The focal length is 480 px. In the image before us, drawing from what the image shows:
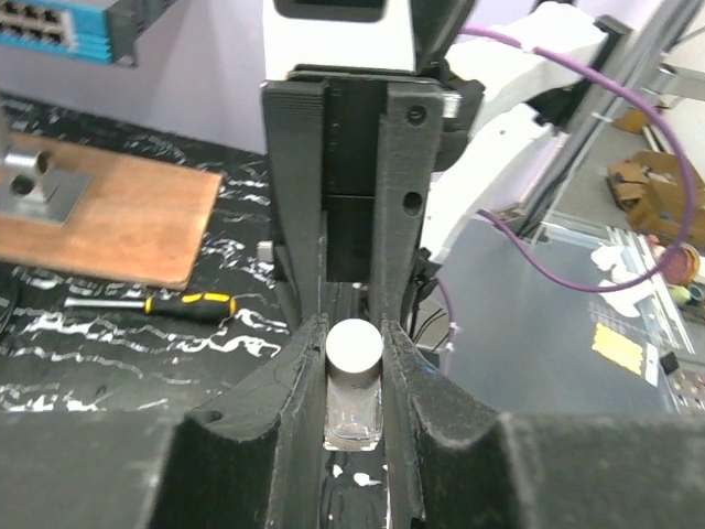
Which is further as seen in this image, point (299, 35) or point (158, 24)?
point (158, 24)

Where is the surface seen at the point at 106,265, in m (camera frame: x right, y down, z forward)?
(-0.308, 0.001, 0.599)

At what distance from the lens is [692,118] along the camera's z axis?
2.788 meters

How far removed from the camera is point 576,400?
65.9 centimetres

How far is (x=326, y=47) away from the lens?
0.618ft

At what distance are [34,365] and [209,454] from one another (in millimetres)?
585

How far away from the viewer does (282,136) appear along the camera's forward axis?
0.178 metres

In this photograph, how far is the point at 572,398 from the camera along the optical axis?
65.9 cm

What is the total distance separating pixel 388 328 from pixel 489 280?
2.232 ft

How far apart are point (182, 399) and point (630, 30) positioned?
0.575m

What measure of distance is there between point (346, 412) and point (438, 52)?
0.663ft

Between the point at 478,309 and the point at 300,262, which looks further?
the point at 478,309

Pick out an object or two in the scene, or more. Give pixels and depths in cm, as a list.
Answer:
- cap (356,347): 12.7 cm

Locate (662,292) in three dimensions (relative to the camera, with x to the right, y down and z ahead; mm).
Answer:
(578, 52, 868)

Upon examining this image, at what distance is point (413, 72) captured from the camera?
0.641ft

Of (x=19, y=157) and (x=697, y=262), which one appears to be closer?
(x=19, y=157)

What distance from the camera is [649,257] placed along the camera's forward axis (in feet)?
3.023

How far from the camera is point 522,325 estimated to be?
72.7 centimetres
